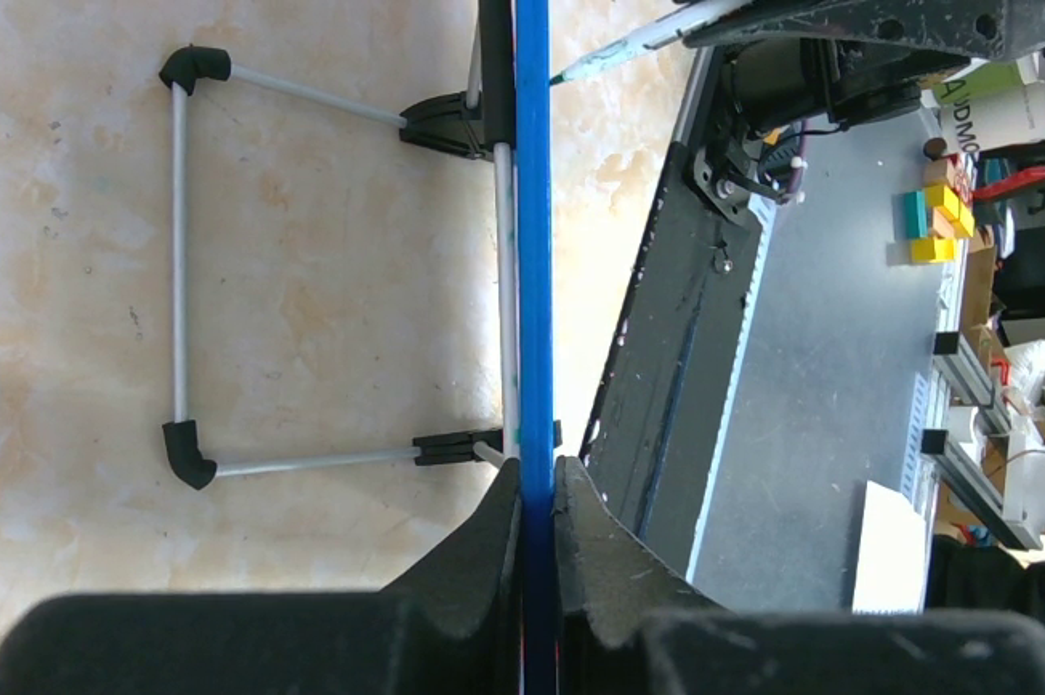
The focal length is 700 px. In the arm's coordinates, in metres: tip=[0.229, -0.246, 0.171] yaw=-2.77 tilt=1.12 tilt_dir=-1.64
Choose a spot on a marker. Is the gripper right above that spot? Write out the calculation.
Marker: pixel (656, 36)
Where the gripper would land: (265, 458)
Offset right in the picture ~ 0.098 m
Offset up in the picture ~ 0.161 m
Picture right, in the arm's axes = (cos(yaw), sin(yaw)) = (cos(-2.77), sin(-2.77)) = (-0.932, -0.363)
Picture up, in the arm's axes = (-sin(yaw), cos(yaw)) = (0.363, -0.932)
Move = offset right * picture right + offset up * picture up = 0.098 * (-0.932, -0.363) + 0.161 * (0.363, -0.932) = (-0.033, -0.186) m
Target = tip + move = (0.229, -0.246) + (-0.033, -0.186) = (0.196, -0.432) m
Distance to move = sqrt((-0.033)**2 + (-0.186)**2) = 0.189 m
Lined up (within 0.02 m)? 0.189 >= 0.02, so no
